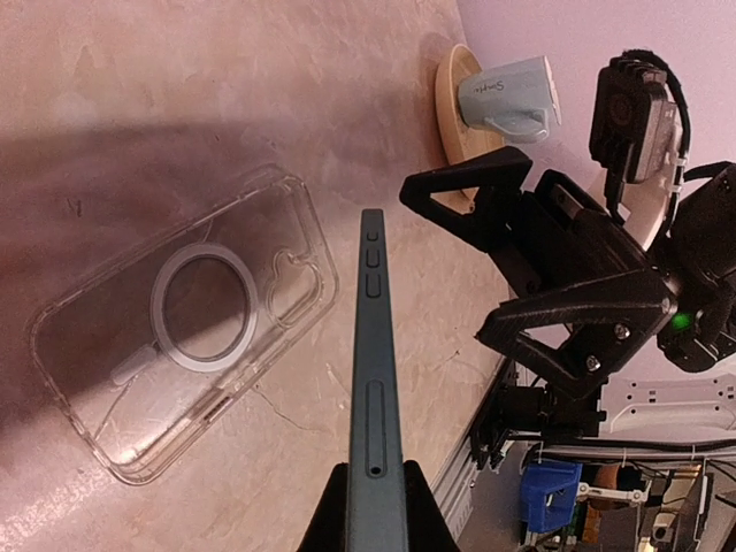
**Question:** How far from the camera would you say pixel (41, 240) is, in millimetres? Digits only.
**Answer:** 104

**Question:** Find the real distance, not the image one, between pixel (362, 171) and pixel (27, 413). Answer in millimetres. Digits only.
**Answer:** 238

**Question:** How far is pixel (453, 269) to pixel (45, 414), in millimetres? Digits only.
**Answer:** 367

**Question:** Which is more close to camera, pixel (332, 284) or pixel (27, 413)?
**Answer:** pixel (27, 413)

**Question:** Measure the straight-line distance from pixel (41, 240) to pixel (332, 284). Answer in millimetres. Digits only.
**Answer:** 161

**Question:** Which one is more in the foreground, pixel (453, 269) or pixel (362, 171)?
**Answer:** pixel (362, 171)

